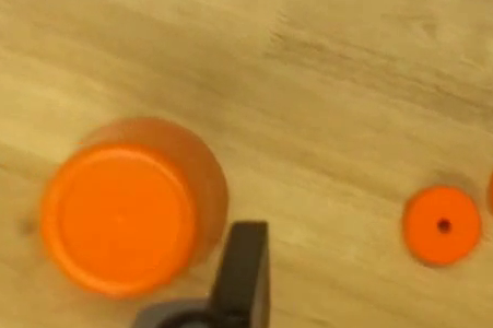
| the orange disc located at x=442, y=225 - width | 3.8 cm |
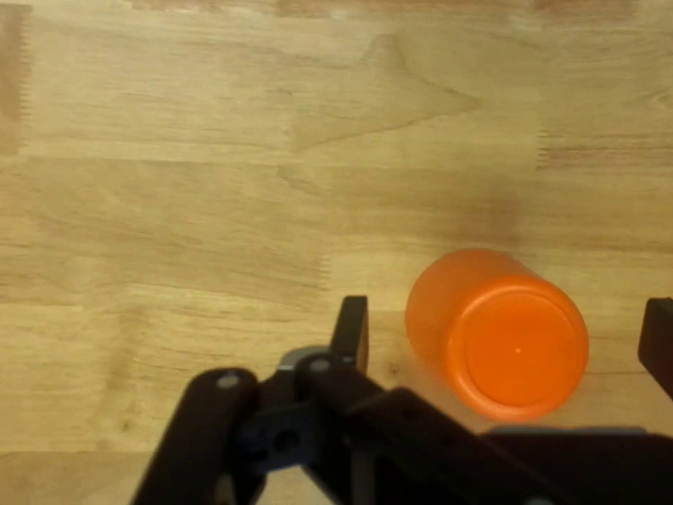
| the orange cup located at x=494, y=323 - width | 5.4 cm |
